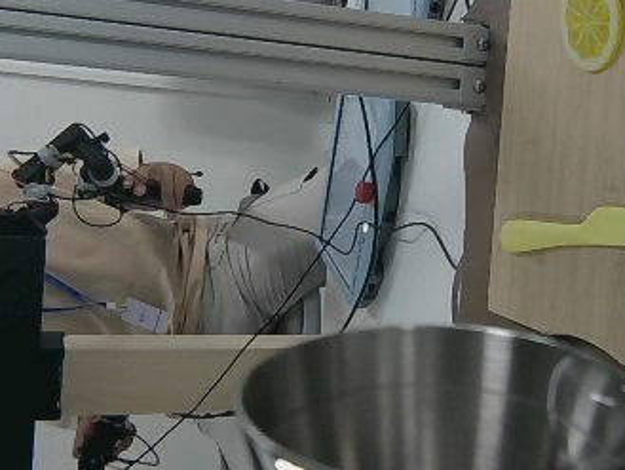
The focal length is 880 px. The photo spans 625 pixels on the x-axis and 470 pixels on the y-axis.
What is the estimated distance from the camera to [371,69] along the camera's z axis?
64.7cm

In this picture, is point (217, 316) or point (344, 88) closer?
point (344, 88)

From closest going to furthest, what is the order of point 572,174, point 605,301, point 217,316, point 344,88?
point 605,301
point 572,174
point 344,88
point 217,316

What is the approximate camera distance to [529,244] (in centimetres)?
57.3

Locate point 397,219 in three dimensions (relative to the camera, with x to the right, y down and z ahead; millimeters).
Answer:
(110, -20, 1132)

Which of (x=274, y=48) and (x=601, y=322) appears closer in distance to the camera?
(x=601, y=322)

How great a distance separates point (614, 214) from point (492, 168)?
172mm

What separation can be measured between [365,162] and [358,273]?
0.149 m

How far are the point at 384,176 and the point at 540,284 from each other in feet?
1.820

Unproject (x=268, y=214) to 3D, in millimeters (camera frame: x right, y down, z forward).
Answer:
(-78, -38, 1598)

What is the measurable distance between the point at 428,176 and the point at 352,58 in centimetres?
42.3

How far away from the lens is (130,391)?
126.1cm

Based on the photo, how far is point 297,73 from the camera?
2.080ft

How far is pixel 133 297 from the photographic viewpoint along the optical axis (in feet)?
5.676

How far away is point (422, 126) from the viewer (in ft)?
3.489

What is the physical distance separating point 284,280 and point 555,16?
1119mm

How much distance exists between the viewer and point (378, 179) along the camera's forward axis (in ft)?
3.644

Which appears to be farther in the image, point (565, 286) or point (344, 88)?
point (344, 88)

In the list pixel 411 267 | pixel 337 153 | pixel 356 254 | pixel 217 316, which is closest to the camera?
pixel 411 267

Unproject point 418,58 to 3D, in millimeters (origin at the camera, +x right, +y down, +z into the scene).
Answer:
(80, -133, 657)

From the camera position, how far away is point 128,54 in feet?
1.971

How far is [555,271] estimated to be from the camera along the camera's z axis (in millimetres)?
549

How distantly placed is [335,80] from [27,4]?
0.706ft
